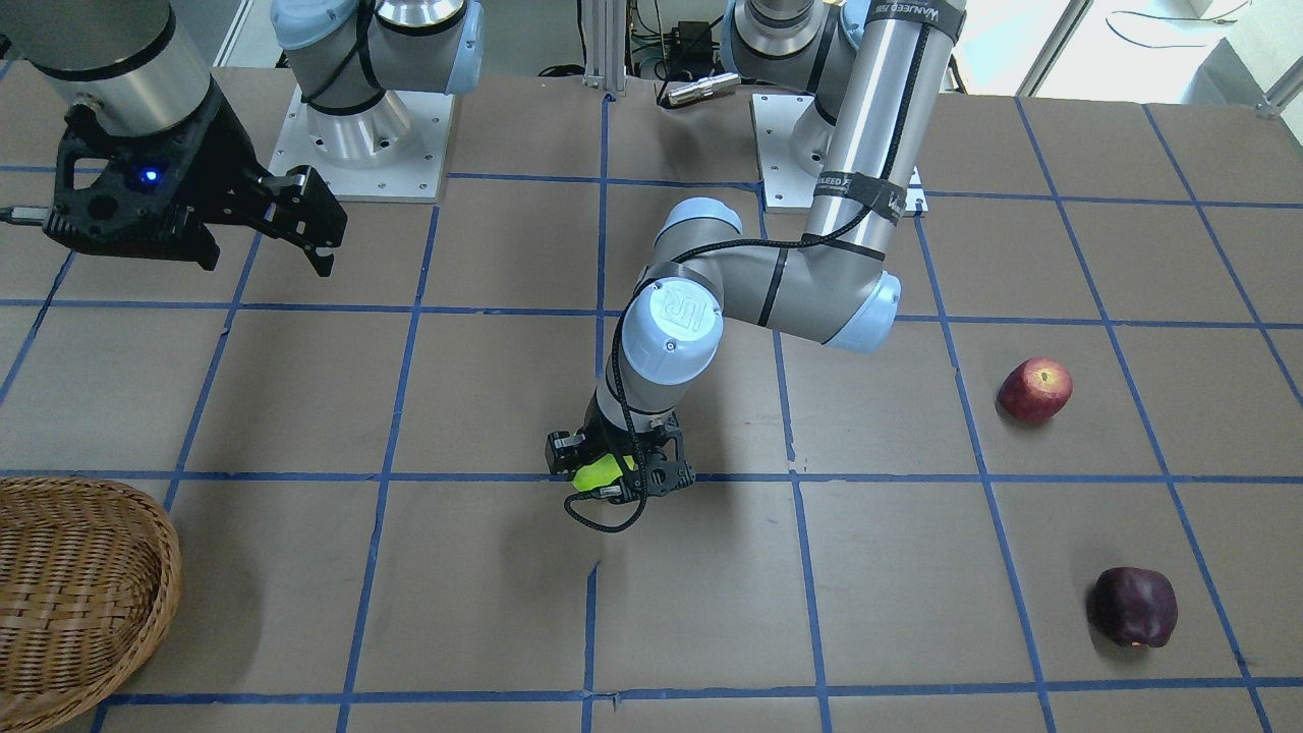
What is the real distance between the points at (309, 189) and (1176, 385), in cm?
105.9
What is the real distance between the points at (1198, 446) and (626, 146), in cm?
90.3
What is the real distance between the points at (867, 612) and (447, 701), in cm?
46.0
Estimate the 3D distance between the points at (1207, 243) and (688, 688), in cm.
103.3
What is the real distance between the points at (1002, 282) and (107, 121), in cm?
103.4
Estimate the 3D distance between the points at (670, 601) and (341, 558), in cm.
37.1
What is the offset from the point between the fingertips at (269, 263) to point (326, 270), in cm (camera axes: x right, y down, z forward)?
4.9, 0.7, -0.7
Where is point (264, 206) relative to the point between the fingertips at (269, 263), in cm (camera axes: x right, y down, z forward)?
3.9, -2.8, -7.8
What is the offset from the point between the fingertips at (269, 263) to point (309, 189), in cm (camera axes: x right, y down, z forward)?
7.3, -3.8, -8.2
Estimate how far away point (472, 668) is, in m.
0.742
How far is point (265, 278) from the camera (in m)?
0.976
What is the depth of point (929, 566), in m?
0.821
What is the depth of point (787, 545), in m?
0.825
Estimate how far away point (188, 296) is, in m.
0.947
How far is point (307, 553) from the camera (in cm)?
79.5
